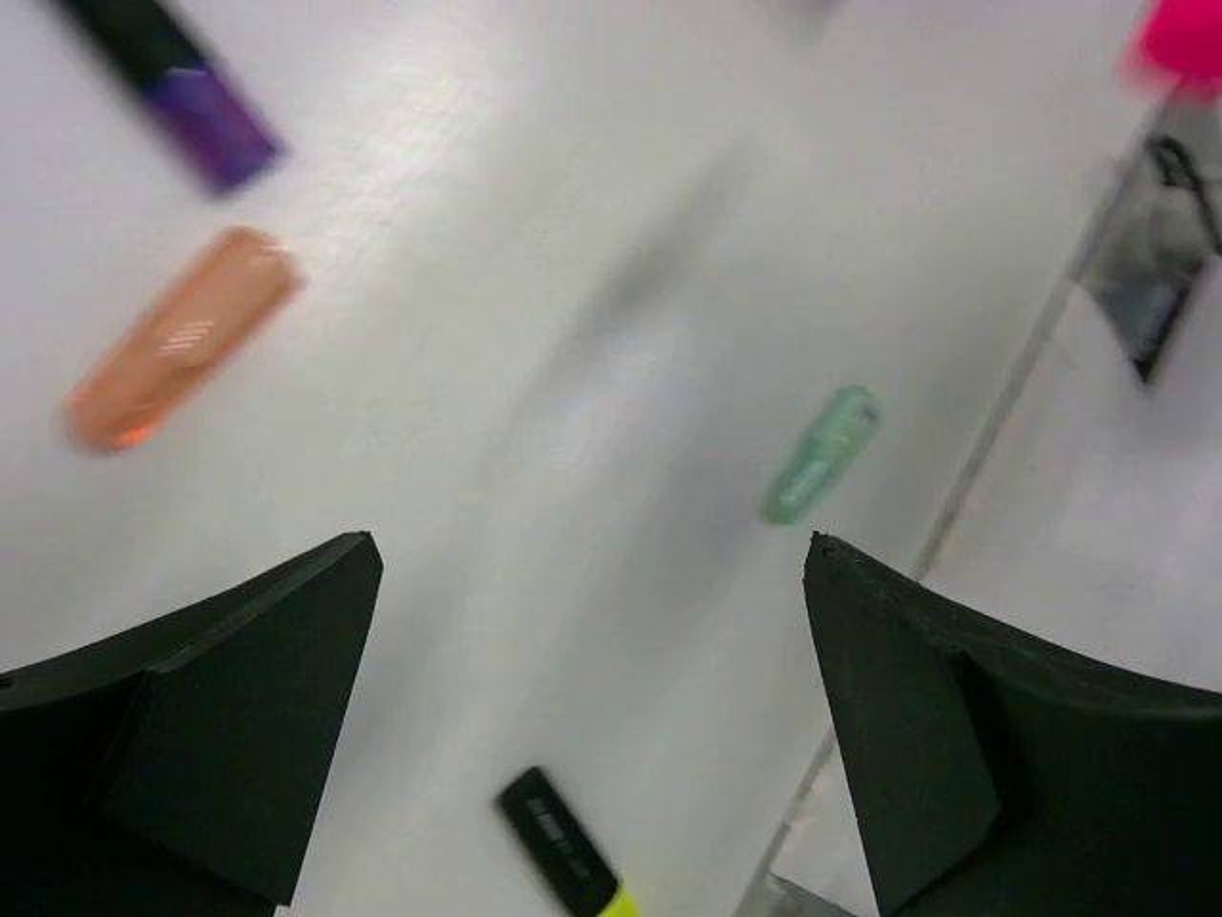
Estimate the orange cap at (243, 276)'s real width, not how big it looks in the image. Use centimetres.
2.7
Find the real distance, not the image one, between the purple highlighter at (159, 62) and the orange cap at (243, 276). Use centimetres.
6.6
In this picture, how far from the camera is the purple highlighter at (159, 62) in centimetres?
22.6
